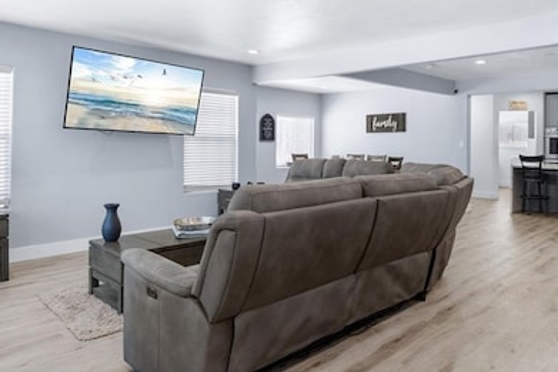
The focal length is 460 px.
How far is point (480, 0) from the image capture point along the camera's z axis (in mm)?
3501

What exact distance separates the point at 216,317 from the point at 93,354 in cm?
116

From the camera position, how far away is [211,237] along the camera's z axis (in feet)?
7.20

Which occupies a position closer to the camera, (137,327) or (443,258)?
(137,327)

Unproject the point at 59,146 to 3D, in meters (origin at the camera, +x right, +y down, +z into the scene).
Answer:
(-2.34, -0.46, 5.24)

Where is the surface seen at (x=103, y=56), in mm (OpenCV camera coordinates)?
(-1877, -1421, 5094)

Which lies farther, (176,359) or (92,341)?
(92,341)

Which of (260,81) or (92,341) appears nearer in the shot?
(92,341)

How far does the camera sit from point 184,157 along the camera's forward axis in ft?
21.0

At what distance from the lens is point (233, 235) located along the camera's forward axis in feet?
6.92

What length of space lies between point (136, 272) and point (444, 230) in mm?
2252

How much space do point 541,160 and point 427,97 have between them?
96.0 inches

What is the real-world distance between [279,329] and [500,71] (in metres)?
6.34

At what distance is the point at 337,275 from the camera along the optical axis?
2.79 metres

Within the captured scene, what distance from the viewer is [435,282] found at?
13.0 feet

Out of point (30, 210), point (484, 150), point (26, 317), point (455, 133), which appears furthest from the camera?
point (484, 150)

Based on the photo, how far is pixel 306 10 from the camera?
3.97 meters

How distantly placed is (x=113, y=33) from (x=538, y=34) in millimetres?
4368

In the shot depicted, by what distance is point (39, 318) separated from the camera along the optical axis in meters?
3.56

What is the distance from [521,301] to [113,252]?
315 centimetres

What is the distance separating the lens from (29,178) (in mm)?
5082

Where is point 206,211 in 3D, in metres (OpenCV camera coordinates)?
(-0.99, 0.34, 6.66)

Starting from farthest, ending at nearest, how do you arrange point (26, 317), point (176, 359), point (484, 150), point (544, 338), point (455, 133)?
1. point (484, 150)
2. point (455, 133)
3. point (26, 317)
4. point (544, 338)
5. point (176, 359)
